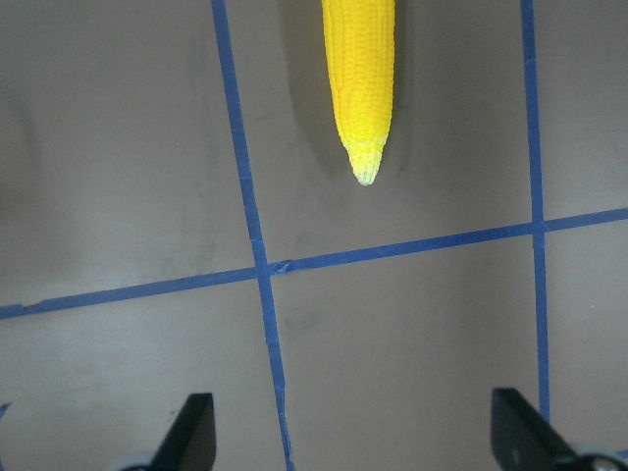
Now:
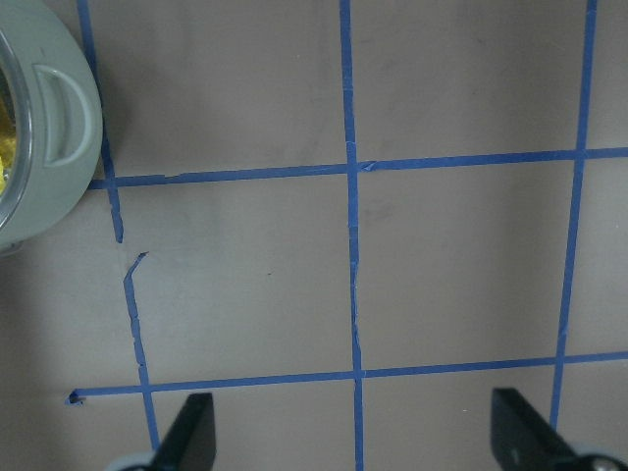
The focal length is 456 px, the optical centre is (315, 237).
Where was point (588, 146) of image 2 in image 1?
[546, 217]
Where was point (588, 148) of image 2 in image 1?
[547, 219]
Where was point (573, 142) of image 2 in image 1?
[528, 214]
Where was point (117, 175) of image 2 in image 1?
out of view
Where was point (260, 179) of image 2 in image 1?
[147, 296]
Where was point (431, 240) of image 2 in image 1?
[372, 348]
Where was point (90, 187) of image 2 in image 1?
out of view
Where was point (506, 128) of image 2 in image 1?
[446, 205]
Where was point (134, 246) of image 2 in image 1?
out of view
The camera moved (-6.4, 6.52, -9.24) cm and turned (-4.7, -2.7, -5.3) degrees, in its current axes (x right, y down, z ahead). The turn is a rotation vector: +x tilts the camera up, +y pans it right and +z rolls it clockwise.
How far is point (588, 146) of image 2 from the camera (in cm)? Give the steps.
Same point in image 1: (546, 217)
Lens distortion: small
With the camera's turn undone = (546, 217) rotated by (4.7, 2.7, 5.3) degrees = (578, 202)
Disparity in y = 202 - 146 = 56 px
Pixels from centre = 202 - 237 = -35 px
Depth = (focal length * move down - pixels from centre * move ahead) / disparity = (456 * 6.52 - (-35) * (-9.24)) / 56 = (2973.12 - 323.4) / 56 = 2649.72 / 56 = 47.3 cm
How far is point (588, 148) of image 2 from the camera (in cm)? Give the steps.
Same point in image 1: (547, 219)
Lens distortion: small
With the camera's turn undone = (547, 219) rotated by (4.7, 2.7, 5.3) degrees = (578, 204)
Disparity in y = 204 - 148 = 56 px
Pixels from centre = 204 - 237 = -33 px
Depth = (focal length * move down - pixels from centre * move ahead) / disparity = (456 * 6.52 - (-33) * (-9.24)) / 56 = (2973.12 - 304.92) / 56 = 2668.2 / 56 = 47.6 cm
